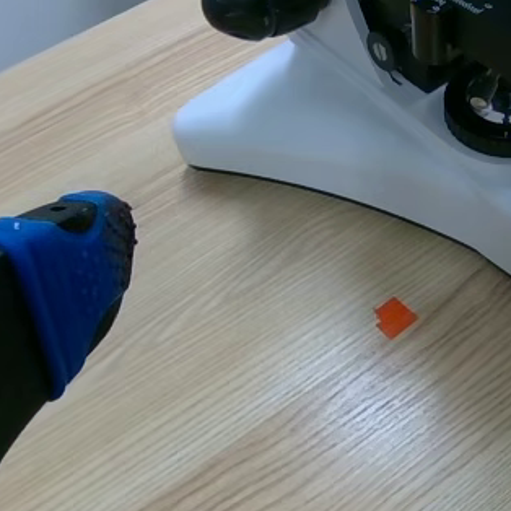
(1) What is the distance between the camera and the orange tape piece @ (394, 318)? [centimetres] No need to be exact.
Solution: 35 cm.
